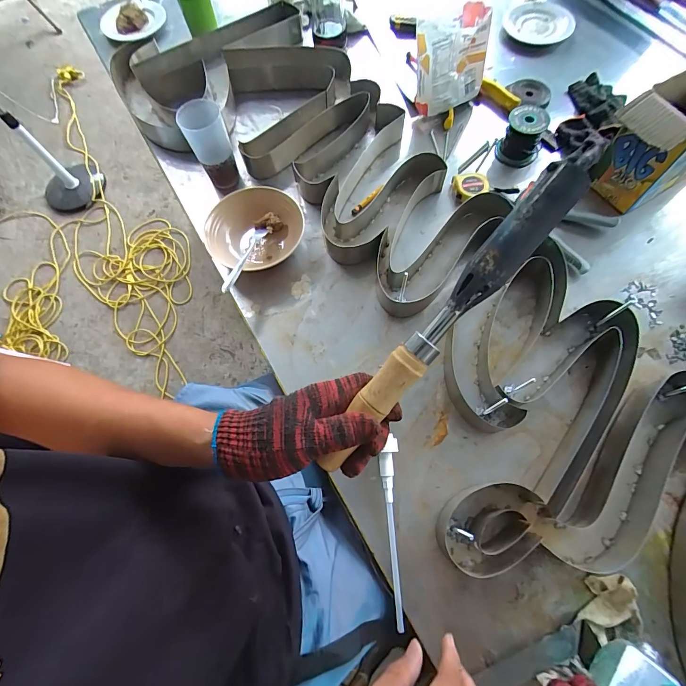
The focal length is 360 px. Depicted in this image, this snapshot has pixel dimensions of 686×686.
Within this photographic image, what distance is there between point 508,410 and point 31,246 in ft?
6.525

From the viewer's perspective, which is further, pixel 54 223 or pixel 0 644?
pixel 54 223

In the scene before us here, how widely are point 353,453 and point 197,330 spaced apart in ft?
4.199

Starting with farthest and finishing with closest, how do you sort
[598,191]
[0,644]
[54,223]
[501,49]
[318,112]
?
1. [54,223]
2. [501,49]
3. [318,112]
4. [598,191]
5. [0,644]

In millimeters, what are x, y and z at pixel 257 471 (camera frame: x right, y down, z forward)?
(-66, 99, 280)

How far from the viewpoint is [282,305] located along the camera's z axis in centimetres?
61.9

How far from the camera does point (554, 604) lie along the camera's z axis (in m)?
0.450

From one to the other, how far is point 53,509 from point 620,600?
0.592 meters

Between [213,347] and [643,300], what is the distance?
4.257 feet

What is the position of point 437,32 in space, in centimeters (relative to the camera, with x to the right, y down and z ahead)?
(17.0, -55.8, 65.5)

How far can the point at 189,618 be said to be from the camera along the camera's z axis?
0.274 m

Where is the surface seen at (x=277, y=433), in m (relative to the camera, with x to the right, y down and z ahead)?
(-0.051, 0.070, 0.280)

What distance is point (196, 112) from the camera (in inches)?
24.38

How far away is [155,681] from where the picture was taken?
236 mm

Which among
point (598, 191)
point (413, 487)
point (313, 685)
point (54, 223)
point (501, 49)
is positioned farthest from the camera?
point (54, 223)

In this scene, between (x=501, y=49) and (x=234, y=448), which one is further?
(x=501, y=49)

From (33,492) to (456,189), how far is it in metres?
0.716

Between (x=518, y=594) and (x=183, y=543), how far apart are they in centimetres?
40.9

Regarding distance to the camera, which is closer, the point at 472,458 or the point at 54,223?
the point at 472,458

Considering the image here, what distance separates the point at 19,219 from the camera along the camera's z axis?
1641 mm

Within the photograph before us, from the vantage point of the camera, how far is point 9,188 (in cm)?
168.3

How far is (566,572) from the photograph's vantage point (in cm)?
45.9

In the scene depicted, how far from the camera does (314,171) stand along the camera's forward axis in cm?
69.7
